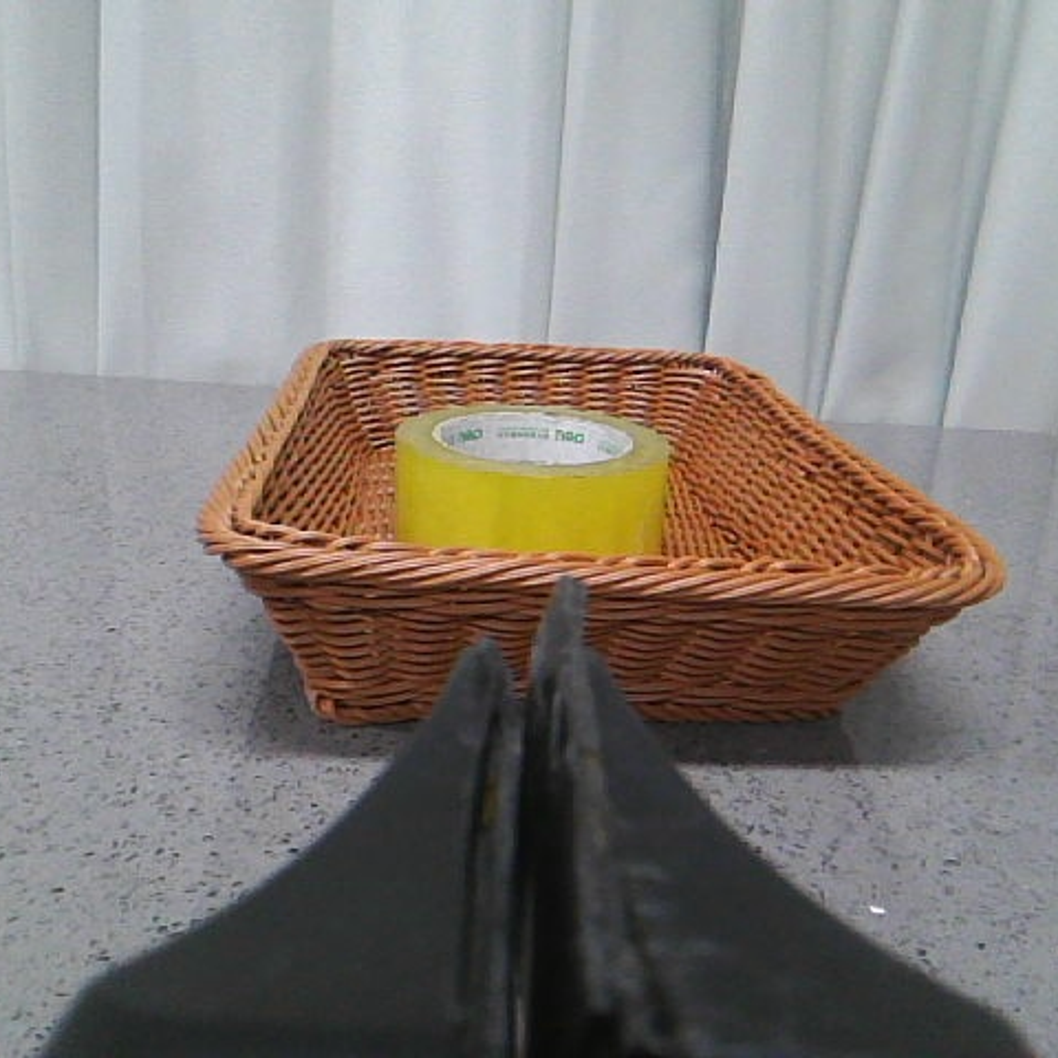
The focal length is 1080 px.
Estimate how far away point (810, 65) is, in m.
0.730
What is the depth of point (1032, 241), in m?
0.783
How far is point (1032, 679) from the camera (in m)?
0.404
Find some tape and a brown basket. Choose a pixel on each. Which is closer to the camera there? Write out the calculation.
Tape: at (490, 474), depth ≈ 38.5 cm
Brown basket: at (810, 567), depth ≈ 30.7 cm
Depths: 30.7 < 38.5
Closer: brown basket
